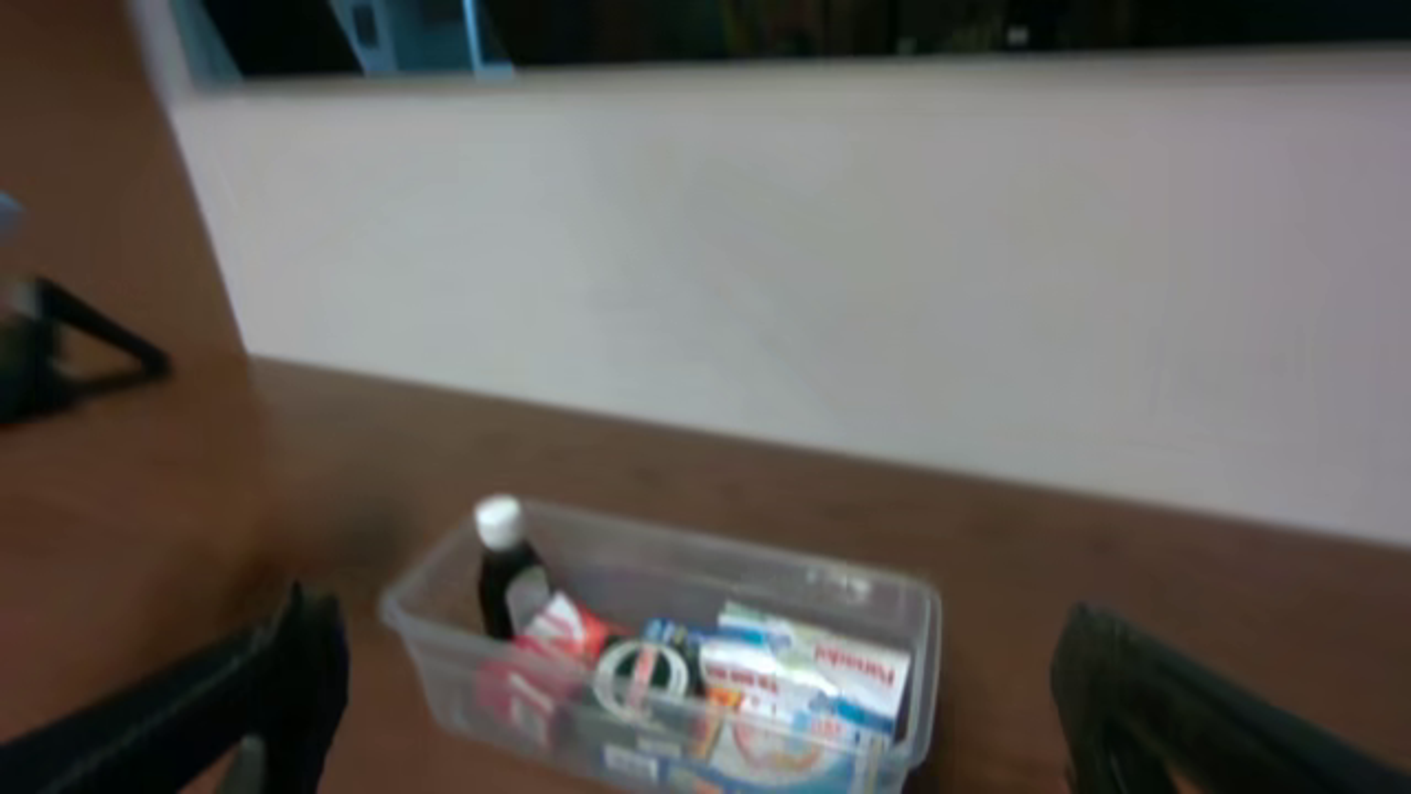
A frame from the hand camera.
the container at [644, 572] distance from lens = 500 millimeters
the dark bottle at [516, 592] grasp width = 42 millimeters
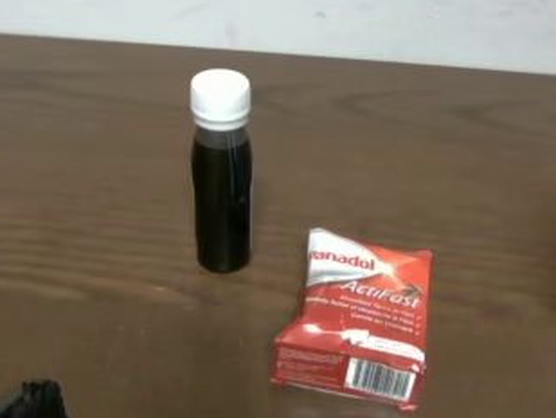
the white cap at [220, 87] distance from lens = 289 millimeters
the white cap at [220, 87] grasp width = 28 millimeters
